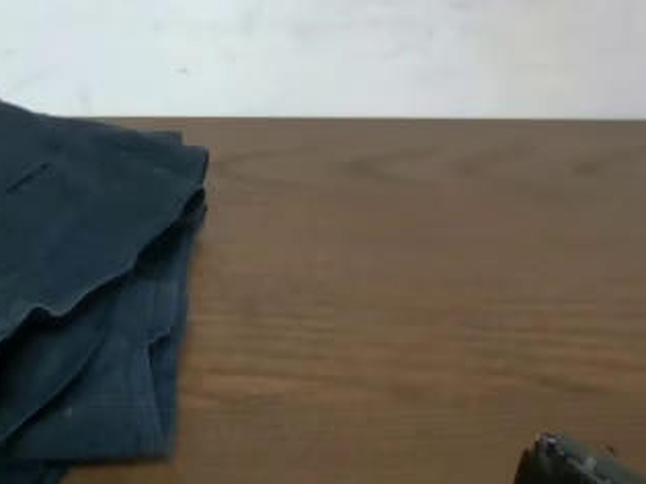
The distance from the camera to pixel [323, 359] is 358 mm.
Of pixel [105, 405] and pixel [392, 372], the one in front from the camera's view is pixel [105, 405].
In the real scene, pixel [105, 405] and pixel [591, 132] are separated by 562 mm, point to point.
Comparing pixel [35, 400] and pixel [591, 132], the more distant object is pixel [591, 132].
